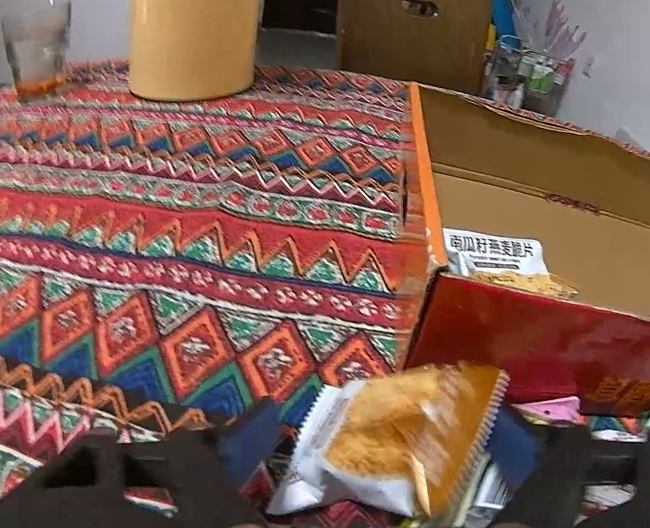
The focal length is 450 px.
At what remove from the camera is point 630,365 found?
15.4 centimetres

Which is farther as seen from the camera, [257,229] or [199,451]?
[257,229]

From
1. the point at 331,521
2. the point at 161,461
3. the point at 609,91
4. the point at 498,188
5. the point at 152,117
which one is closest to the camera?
the point at 161,461

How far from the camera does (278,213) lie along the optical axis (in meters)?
0.283

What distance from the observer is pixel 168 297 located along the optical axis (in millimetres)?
213

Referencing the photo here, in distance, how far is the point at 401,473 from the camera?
4.74 inches

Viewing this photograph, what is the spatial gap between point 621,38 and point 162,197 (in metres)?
1.760

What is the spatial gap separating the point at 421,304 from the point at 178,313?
11.7 centimetres

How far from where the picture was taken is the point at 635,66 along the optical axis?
1202mm

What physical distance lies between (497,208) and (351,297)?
6.37 inches

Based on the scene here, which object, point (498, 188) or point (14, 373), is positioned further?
point (498, 188)

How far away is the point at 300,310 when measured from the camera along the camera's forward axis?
0.715 ft

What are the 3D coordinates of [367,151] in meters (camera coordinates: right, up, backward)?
(0.034, 0.093, -0.366)

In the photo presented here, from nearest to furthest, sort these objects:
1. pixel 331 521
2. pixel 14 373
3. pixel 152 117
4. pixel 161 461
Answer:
pixel 161 461 < pixel 331 521 < pixel 14 373 < pixel 152 117

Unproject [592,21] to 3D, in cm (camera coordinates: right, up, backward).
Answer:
(109.6, 107.3, -149.1)

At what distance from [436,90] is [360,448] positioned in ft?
0.881

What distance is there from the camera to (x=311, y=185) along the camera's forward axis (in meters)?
0.313

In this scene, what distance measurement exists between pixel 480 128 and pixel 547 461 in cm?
29.6

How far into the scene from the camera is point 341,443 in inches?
5.29

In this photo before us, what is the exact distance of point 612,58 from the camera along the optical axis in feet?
4.425

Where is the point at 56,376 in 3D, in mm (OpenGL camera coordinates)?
(-119, -46, -169)

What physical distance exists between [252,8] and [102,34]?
252.2cm

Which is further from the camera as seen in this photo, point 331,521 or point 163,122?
point 163,122
